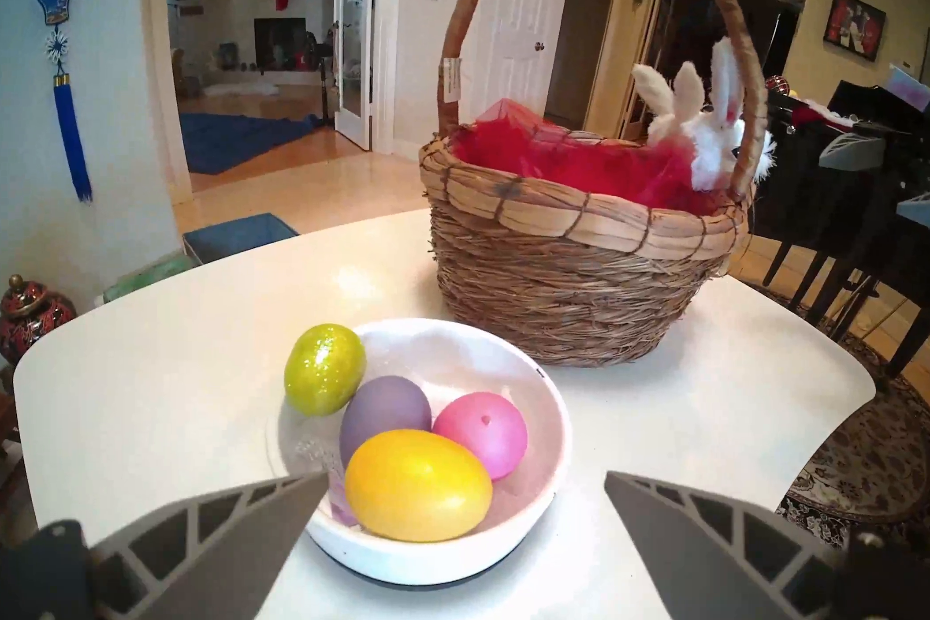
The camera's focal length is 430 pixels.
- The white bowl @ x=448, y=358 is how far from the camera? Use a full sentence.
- The z-distance from the camera to the white bowl @ x=448, y=358 is 25.2 centimeters.
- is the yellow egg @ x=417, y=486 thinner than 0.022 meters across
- no
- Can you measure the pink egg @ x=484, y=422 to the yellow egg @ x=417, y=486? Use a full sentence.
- The Euclidean distance from the pink egg @ x=484, y=422 to the yellow egg @ x=417, y=486 measures 4.3 centimeters.
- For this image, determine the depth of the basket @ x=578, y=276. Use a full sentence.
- The basket @ x=578, y=276 appears at a camera distance of 25.3 centimeters.
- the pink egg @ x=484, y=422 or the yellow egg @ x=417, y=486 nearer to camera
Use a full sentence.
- Out of the pink egg @ x=484, y=422 and the yellow egg @ x=417, y=486, closest to the camera is the yellow egg.
